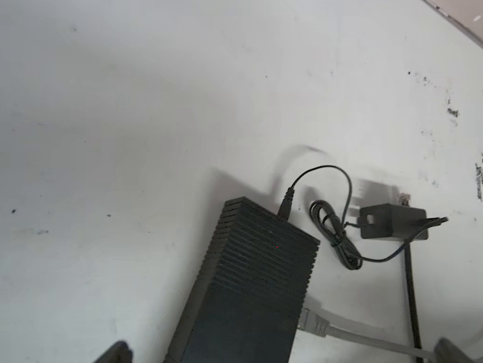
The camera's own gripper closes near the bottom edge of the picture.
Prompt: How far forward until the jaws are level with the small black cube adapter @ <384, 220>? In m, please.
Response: 0.154 meters.

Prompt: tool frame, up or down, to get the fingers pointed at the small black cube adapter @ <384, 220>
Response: To aim directly at the small black cube adapter @ <384, 220>, the end effector must shift, in its own frame, down.

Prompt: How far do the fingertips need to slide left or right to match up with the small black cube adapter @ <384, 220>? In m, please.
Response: Roughly 0.088 meters to the right for the small black cube adapter @ <384, 220>.

